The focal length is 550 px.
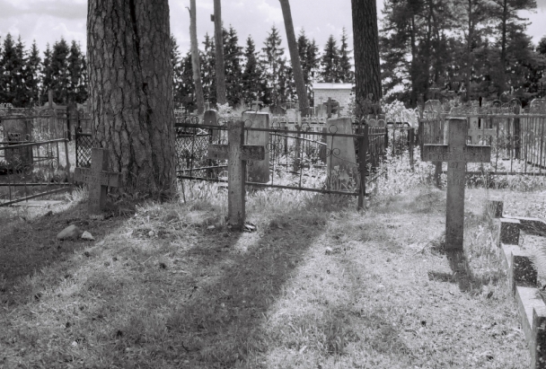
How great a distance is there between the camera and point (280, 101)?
64184 mm

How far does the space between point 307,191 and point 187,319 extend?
484cm

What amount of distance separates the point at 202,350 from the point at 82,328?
923mm

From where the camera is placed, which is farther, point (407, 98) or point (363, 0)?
point (407, 98)

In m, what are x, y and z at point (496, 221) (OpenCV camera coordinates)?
(2.38, 0.39, 5.86)

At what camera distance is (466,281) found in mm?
4746

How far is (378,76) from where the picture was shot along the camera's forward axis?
42.6 ft

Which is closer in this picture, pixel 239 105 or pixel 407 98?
pixel 239 105

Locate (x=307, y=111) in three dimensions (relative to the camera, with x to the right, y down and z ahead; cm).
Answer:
(116, -244, 1839)

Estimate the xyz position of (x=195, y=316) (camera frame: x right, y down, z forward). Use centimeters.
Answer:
(-56, 95, 395)

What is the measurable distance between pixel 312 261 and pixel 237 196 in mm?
1239

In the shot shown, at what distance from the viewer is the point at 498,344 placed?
360 cm

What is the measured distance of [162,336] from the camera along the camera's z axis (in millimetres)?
3644

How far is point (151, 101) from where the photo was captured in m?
6.75

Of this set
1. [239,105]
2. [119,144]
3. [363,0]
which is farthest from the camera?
[239,105]

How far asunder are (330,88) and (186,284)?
49.0m

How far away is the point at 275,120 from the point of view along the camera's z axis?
14210 mm

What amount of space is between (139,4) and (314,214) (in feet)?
11.0

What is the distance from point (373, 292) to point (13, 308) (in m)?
2.77

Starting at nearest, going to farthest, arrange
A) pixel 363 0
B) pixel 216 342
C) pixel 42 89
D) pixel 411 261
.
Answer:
1. pixel 216 342
2. pixel 411 261
3. pixel 363 0
4. pixel 42 89

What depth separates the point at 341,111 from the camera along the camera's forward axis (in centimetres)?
1592

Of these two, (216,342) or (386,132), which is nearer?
(216,342)

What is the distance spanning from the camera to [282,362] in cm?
335
